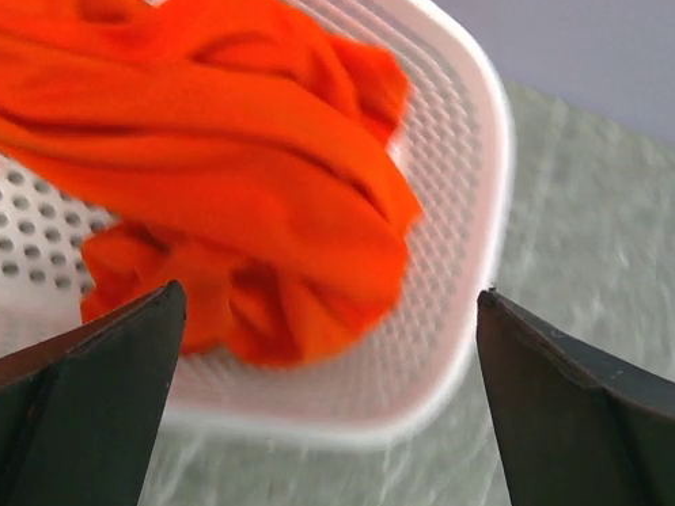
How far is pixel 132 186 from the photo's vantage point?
0.237 metres

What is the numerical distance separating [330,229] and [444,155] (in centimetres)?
11.2

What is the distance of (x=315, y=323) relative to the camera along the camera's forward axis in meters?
0.286

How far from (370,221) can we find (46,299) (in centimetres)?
17.0

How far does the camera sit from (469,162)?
0.333 m

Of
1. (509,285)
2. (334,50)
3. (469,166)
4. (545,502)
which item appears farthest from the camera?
(509,285)

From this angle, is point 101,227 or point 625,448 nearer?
point 625,448

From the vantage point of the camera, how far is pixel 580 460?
8.2 cm

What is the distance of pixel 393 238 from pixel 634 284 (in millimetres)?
389

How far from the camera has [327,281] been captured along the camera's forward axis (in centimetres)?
28.4

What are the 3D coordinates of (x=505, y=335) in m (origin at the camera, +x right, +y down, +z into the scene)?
(0.038, 0.019, 0.120)

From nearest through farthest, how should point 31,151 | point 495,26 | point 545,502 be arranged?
1. point 545,502
2. point 31,151
3. point 495,26

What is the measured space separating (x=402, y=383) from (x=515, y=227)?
0.708 feet

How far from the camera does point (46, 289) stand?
26.9 cm

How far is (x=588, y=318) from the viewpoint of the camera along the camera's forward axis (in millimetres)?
517

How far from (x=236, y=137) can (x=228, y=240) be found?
0.157 ft

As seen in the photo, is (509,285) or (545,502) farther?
(509,285)

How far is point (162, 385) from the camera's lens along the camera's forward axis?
0.444 ft

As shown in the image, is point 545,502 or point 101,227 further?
point 101,227

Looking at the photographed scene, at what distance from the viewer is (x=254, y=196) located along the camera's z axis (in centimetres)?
25.6

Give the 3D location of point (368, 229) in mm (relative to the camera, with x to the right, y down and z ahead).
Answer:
(17, -13, 294)

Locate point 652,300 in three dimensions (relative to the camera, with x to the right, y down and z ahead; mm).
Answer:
(352, 53, 583)

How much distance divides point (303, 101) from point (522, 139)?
26.4cm
